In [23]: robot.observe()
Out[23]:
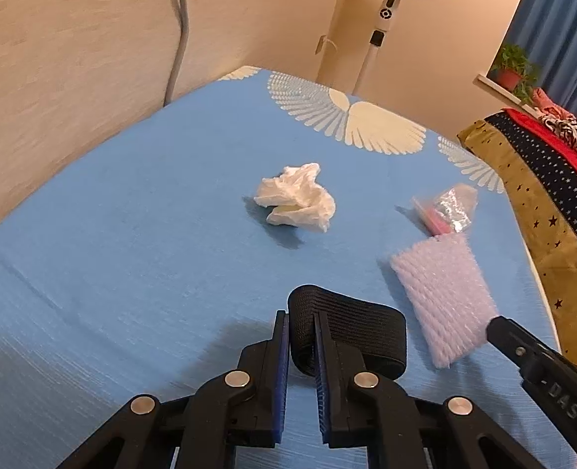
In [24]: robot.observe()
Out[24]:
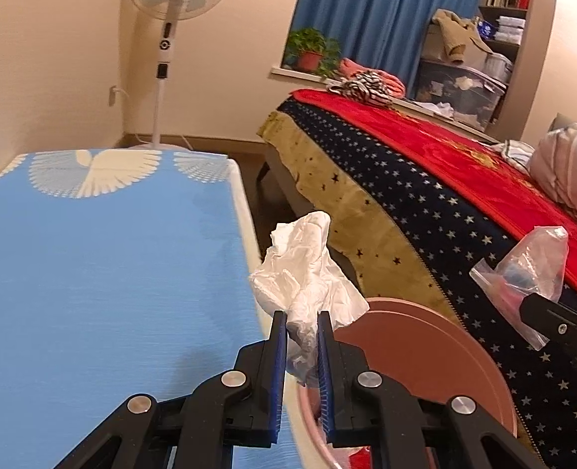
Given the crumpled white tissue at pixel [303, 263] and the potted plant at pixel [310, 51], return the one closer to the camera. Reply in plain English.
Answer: Looking at the crumpled white tissue at pixel [303, 263] and the potted plant at pixel [310, 51], what sits nearer the lens is the crumpled white tissue.
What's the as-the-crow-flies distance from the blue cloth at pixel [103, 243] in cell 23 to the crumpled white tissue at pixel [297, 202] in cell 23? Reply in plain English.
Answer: Taking depth into account, the blue cloth at pixel [103, 243] in cell 23 and the crumpled white tissue at pixel [297, 202] in cell 23 are 13.2 cm apart.
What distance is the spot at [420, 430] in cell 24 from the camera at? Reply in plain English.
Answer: Looking through the camera, the spot at [420, 430] in cell 24 is about 5.3 cm away.
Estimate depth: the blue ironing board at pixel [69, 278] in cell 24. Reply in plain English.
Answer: The blue ironing board at pixel [69, 278] in cell 24 appears at a camera distance of 25.4 cm.
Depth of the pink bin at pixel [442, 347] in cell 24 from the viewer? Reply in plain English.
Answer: In camera coordinates, the pink bin at pixel [442, 347] in cell 24 has a depth of 33.4 cm.
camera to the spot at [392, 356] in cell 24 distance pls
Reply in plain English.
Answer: The distance from the camera to the spot at [392, 356] in cell 24 comes out to 36.1 cm.
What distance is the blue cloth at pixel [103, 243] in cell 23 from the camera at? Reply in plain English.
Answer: Along the camera's viewing axis, the blue cloth at pixel [103, 243] in cell 23 is 16.9 cm out.
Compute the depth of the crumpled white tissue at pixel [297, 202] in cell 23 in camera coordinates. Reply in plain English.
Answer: From the look of it, the crumpled white tissue at pixel [297, 202] in cell 23 is 20.6 cm from the camera.
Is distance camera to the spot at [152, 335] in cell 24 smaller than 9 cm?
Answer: No.
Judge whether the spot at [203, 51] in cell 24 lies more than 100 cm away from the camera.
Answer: Yes.
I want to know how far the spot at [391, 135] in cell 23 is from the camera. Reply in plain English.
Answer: In camera coordinates, the spot at [391, 135] in cell 23 has a depth of 43.0 cm.
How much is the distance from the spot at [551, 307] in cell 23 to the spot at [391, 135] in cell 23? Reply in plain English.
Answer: The 3D distance between the spot at [551, 307] in cell 23 and the spot at [391, 135] in cell 23 comes to 45.1 cm.
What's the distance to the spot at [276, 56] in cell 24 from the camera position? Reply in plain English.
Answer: The depth of the spot at [276, 56] in cell 24 is 141.8 cm.
